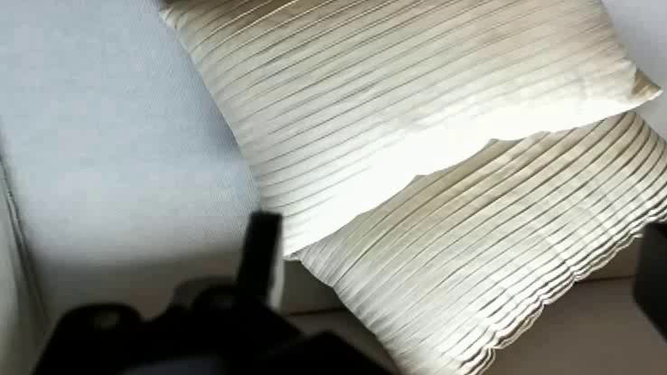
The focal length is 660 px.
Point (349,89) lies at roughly 24.5 inches from the camera.
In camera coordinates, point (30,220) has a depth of 30.3 inches.
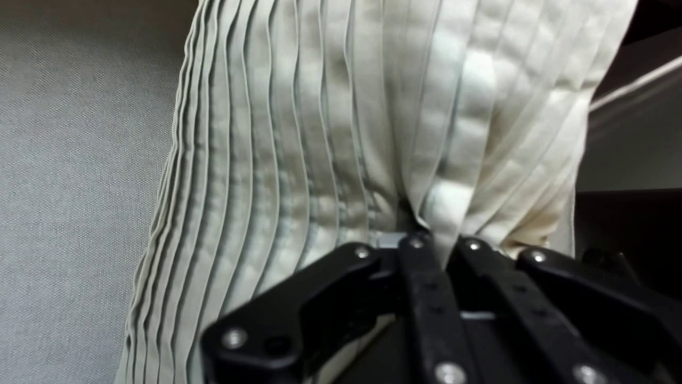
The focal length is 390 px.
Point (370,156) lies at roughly 6.2 inches from the camera.
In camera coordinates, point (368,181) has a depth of 6.3 inches.
